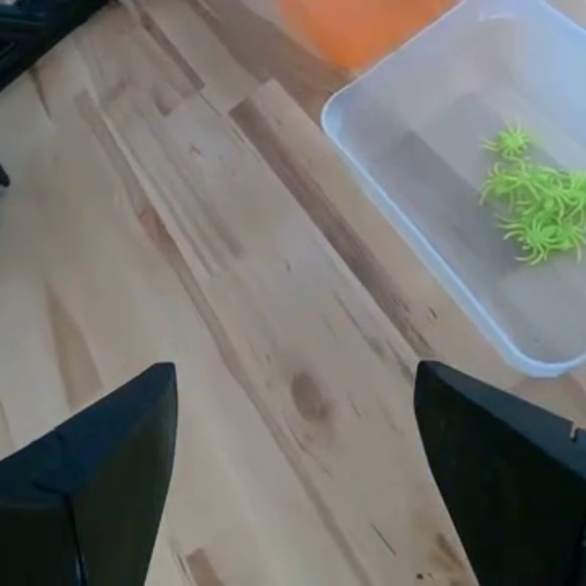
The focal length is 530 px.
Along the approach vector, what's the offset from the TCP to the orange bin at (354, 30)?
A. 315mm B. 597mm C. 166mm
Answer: A
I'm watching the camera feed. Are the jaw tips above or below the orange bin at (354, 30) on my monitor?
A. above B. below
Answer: B
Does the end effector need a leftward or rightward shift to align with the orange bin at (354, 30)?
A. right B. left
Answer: A
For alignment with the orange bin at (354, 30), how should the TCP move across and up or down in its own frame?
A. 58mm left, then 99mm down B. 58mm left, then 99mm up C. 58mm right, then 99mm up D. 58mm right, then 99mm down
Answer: C
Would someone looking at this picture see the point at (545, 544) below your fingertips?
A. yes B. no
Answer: A
